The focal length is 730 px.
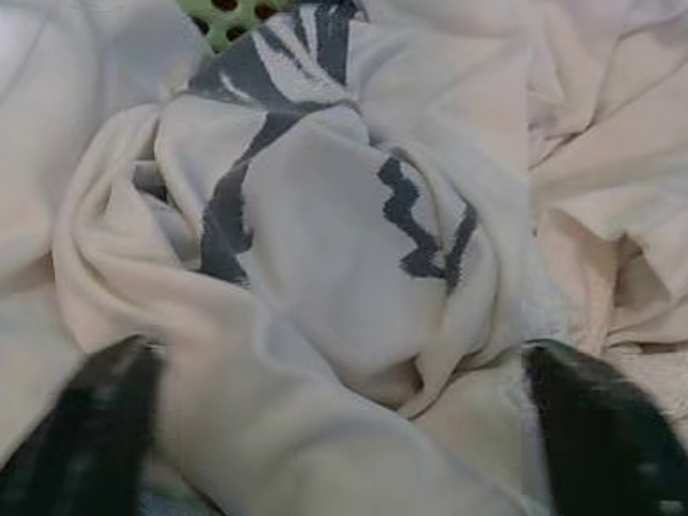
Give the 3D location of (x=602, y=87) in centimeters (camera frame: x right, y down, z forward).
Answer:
(7.4, -4.9, 21.2)

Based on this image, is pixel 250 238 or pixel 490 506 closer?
pixel 490 506

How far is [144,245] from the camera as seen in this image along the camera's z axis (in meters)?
0.123

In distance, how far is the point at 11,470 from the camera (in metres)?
0.074

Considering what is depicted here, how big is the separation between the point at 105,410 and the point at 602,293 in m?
0.126

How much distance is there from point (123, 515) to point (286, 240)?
62 mm

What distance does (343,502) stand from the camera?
0.311 ft

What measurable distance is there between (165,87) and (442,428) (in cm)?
11.2

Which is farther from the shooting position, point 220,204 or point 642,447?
point 220,204

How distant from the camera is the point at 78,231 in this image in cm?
12.8

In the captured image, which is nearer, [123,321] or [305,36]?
[123,321]

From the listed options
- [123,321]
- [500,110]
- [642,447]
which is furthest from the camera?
[500,110]

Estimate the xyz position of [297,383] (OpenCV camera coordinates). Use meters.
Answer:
(-0.007, 0.018, 0.103)

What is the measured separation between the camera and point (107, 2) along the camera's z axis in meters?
0.177

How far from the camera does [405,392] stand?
136mm

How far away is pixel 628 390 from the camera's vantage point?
0.297 ft

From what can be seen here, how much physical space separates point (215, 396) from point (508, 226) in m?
0.086

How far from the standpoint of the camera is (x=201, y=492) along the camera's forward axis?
10.7 cm

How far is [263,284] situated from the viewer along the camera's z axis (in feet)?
0.414

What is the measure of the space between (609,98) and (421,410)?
0.122 m

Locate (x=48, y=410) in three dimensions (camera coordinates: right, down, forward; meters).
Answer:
(-0.034, 0.018, 0.082)

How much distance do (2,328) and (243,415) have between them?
0.046 meters

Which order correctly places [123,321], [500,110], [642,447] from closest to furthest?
[642,447] → [123,321] → [500,110]
